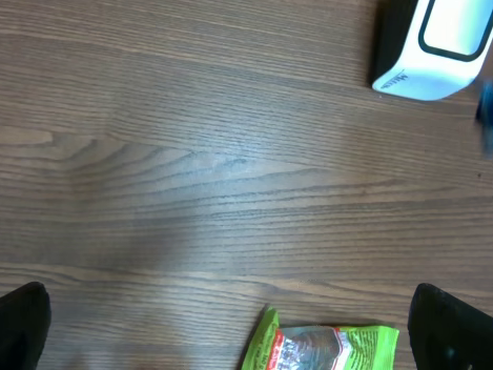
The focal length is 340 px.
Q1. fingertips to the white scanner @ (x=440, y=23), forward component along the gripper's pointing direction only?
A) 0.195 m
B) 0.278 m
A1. B)

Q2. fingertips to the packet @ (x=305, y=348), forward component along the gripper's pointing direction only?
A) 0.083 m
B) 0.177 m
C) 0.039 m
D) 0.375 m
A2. B)

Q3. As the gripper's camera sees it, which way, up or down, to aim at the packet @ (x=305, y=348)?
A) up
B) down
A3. B)

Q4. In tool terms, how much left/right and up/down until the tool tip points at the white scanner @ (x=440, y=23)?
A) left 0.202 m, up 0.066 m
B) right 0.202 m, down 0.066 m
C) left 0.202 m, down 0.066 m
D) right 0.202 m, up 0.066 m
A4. D)

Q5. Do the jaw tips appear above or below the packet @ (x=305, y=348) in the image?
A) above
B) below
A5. A)

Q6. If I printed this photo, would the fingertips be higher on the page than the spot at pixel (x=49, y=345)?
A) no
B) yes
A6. B)

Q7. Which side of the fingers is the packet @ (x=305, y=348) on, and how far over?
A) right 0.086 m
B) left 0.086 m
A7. A)

